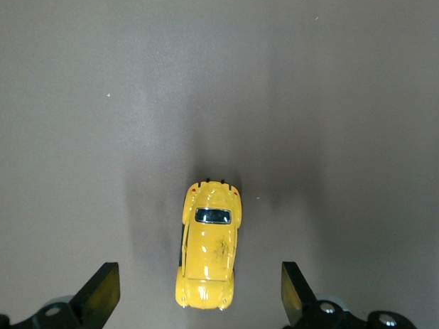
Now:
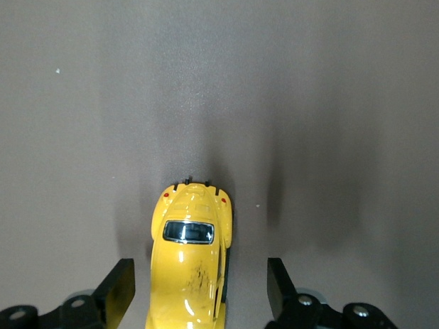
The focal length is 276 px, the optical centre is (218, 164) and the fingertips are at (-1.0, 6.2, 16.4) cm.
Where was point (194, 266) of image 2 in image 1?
[219, 239]
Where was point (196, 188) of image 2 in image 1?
[215, 185]
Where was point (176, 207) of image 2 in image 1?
[202, 198]
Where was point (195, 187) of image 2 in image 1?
[214, 184]
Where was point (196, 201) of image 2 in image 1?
[216, 194]
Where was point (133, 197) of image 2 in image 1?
[165, 192]
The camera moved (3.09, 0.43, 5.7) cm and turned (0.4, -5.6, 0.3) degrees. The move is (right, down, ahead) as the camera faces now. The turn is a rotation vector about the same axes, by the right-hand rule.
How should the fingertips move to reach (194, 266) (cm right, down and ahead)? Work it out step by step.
Match in image 1: (219, 239)
Lens distortion: small
Corrected for the turn = (219, 239) rotated by (-0.4, 5.6, -0.3) degrees = (247, 241)
Shift in x = 247 - 194 = 53 px
Pixels from centre = 247 - 218 = 29 px
Depth = (focal length · move right - pixels from centre · move ahead) / shift = (276 · 3.09 - 29 · 5.7) / 53 = (852.84 - 165.3) / 53 = 687.54 / 53 = 13.0 cm
Right of the camera = (x - centre x) · depth / focal length = (194 - 218) · 13.0 / 276 = -1.1 cm
Down from the camera = (y - centre y) · depth / focal length = (266 - 164) · 13.0 / 276 = 4.8 cm
From the fingertips = (right, down, depth) - fingertips = (-1.1, 4.8, 13.0) - (-1.0, 6.2, 16.4) = (-0.1, -1.4, -3.4) cm
Is that point where the fingertips would close? maybe
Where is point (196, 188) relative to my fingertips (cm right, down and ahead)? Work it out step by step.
Match in image 1: (215, 185)
Lens distortion: small
Corrected for the turn = (215, 185) rotated by (-0.4, 5.6, -0.3) degrees = (242, 187)
Shift in x = 242 - 196 = 46 px
Pixels from centre = 242 - 218 = 24 px
Depth = (focal length · move right - pixels from centre · move ahead) / shift = (276 · 3.09 - 24 · 5.7) / 46 = (852.84 - 136.8) / 46 = 716.04 / 46 = 15.6 cm
Right of the camera = (x - centre x) · depth / focal length = (196 - 218) · 15.6 / 276 = -1.2 cm
Down from the camera = (y - centre y) · depth / focal length = (188 - 164) · 15.6 / 276 = 1.4 cm
From the fingertips = (right, down, depth) - fingertips = (-1.2, 1.4, 15.6) - (-1.0, 6.2, 16.4) = (-0.2, -4.8, -0.8) cm
Is that point where the fingertips would close? no
